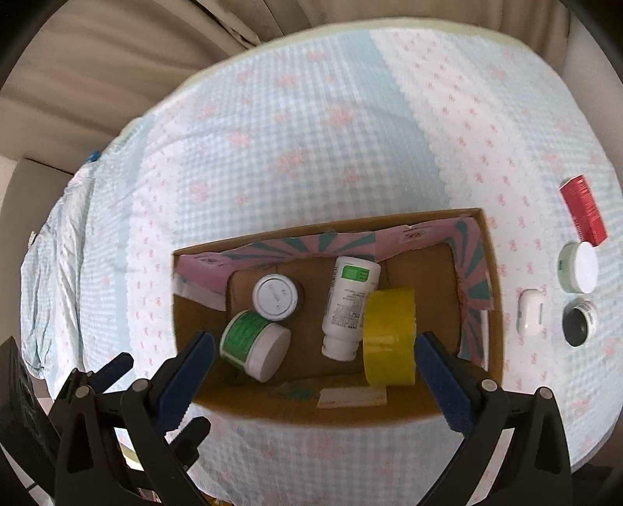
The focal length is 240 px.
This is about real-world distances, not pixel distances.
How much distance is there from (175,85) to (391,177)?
0.708 m

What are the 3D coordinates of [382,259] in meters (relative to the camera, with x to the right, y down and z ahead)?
(0.075, -0.004, 0.251)

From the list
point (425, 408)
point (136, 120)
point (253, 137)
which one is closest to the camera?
point (425, 408)

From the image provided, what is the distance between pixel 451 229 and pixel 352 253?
0.102 m

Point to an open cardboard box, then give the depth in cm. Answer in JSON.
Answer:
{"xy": [491, 273], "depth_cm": 15.3}

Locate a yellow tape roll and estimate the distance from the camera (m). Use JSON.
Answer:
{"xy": [389, 336], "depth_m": 0.169}

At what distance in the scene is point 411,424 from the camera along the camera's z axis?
0.709 ft

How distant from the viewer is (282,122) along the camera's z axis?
326 millimetres

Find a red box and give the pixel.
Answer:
[583, 213]

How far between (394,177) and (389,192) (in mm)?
22

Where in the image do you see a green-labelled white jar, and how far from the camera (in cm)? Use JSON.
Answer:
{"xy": [254, 345], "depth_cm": 22.4}

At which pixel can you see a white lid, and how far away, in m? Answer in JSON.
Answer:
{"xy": [275, 297], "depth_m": 0.249}

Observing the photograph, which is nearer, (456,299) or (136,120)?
(456,299)

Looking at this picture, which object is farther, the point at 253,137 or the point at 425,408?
the point at 253,137

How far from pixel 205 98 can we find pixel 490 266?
0.583 metres

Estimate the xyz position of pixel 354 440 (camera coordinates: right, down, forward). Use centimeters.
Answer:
(5.1, 21.5, 23.1)

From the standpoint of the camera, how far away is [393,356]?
0.546 ft

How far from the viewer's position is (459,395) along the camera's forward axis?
0.205 ft

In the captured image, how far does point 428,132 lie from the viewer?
0.859ft

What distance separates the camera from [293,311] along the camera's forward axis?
0.247m

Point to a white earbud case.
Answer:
[530, 311]

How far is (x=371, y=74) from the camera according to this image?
0.298 m

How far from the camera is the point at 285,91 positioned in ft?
1.107
